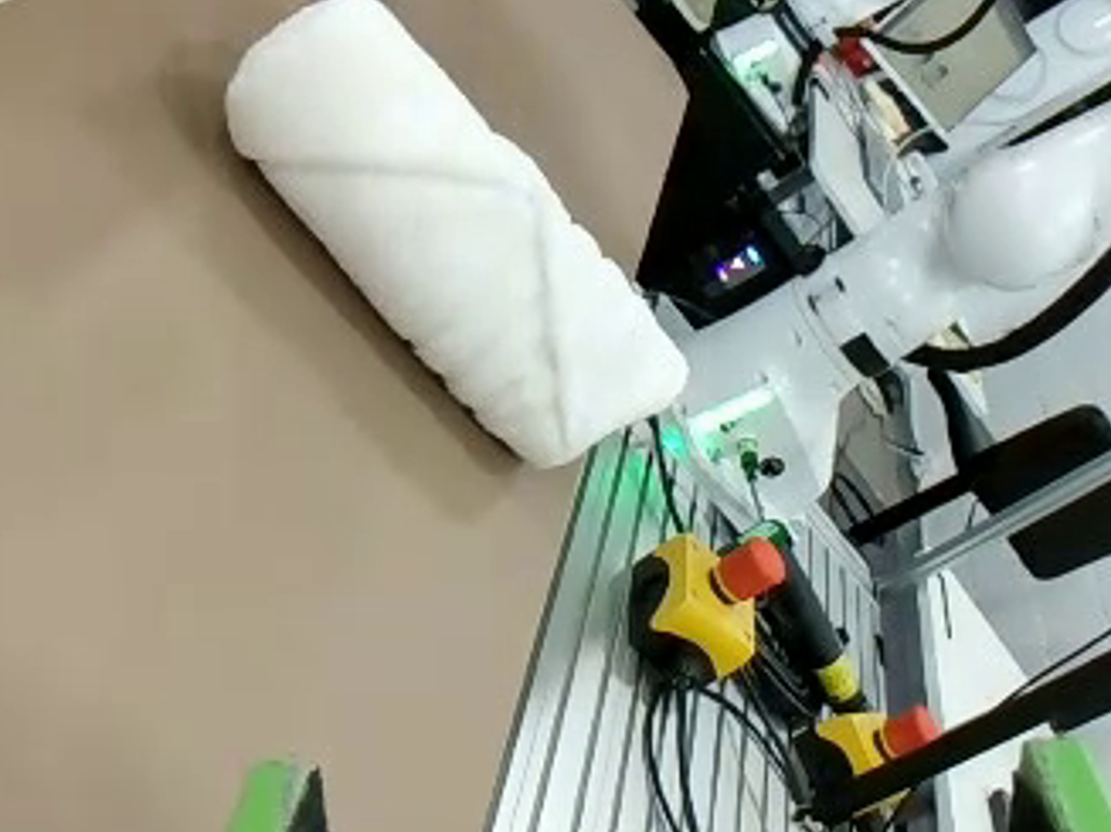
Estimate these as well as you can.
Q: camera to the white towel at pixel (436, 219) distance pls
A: 45.8 centimetres
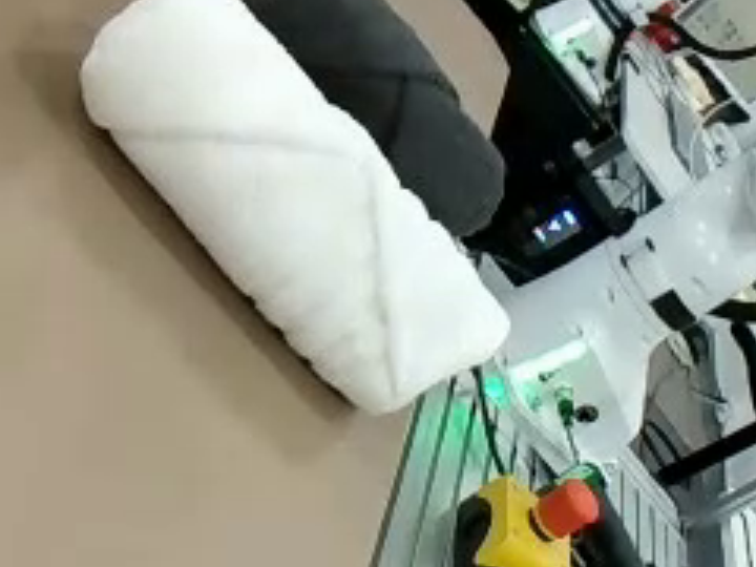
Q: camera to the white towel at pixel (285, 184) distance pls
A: 45.9 centimetres
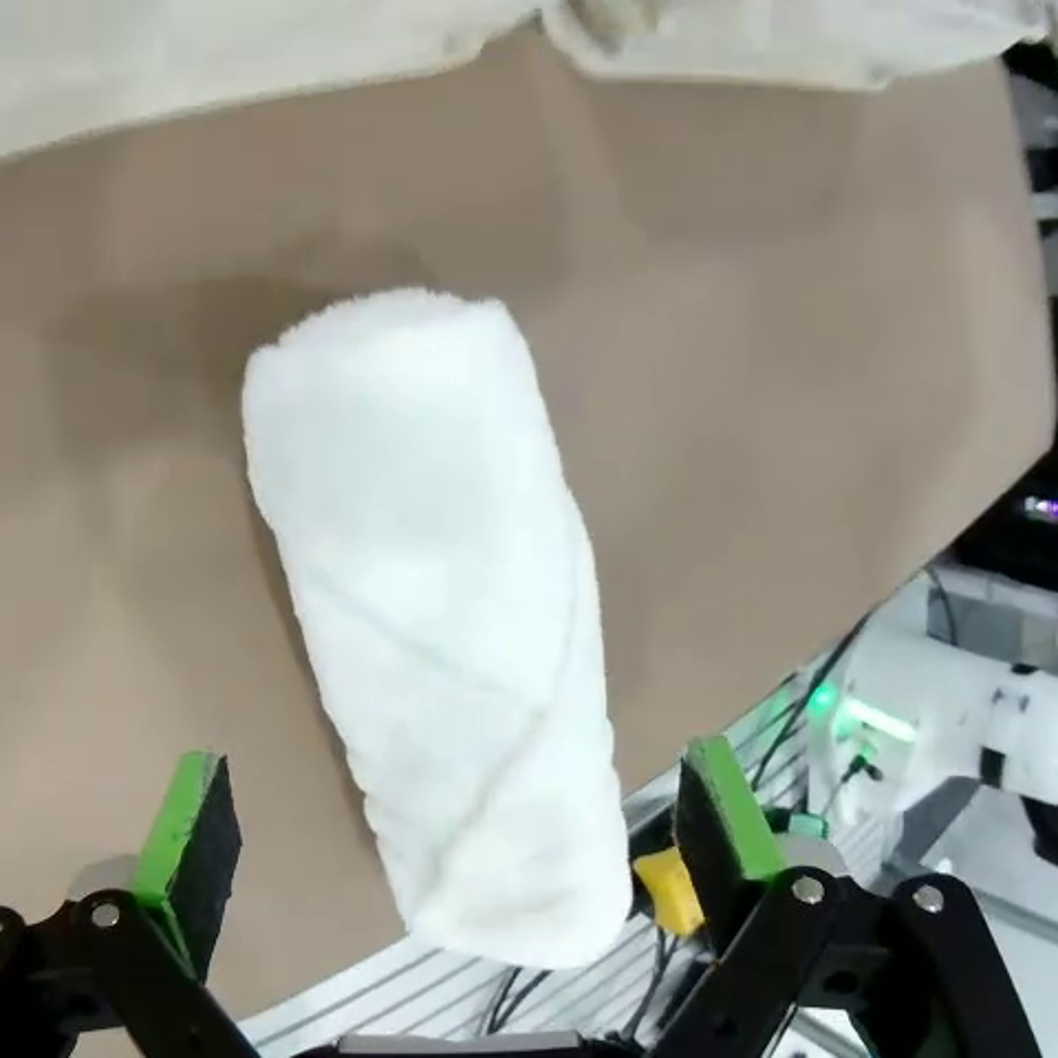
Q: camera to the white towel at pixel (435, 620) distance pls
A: 20.3 centimetres
